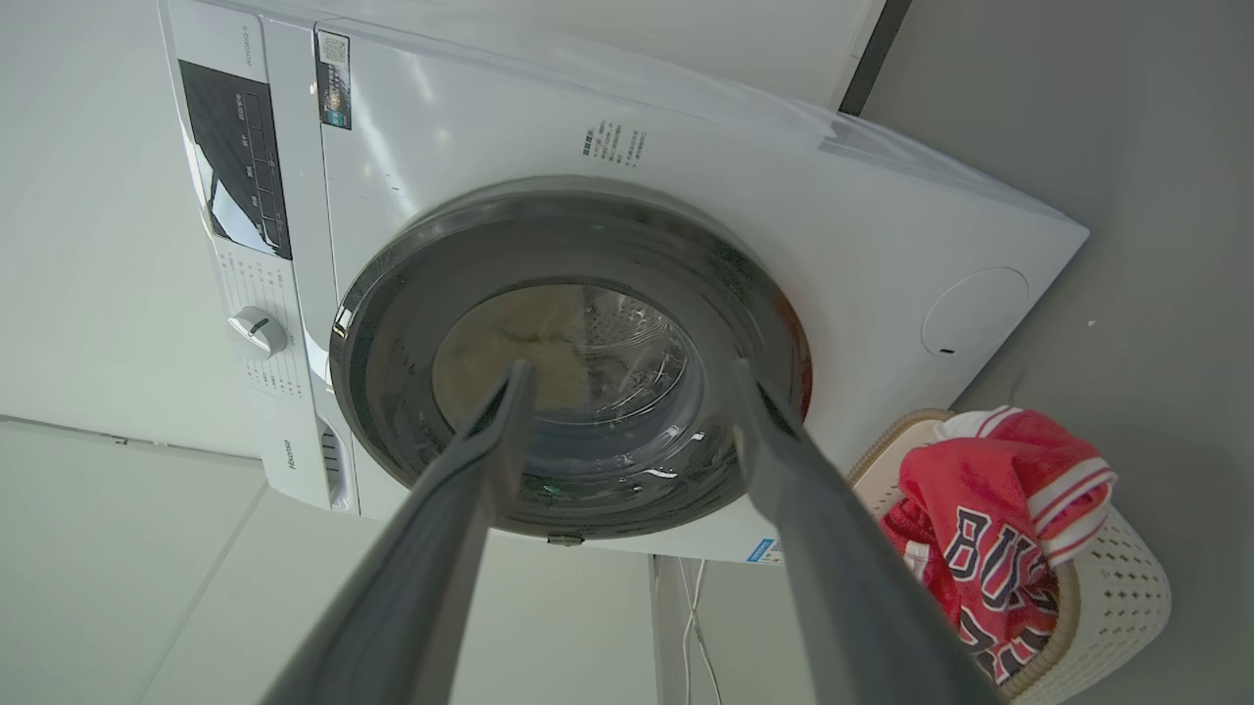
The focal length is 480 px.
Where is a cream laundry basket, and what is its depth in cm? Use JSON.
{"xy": [1112, 584], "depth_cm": 32.5}
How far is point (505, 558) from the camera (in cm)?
141.2
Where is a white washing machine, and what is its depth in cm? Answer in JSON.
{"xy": [498, 194], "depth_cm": 37.0}
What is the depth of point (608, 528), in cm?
64.2
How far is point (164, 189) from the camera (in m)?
0.957
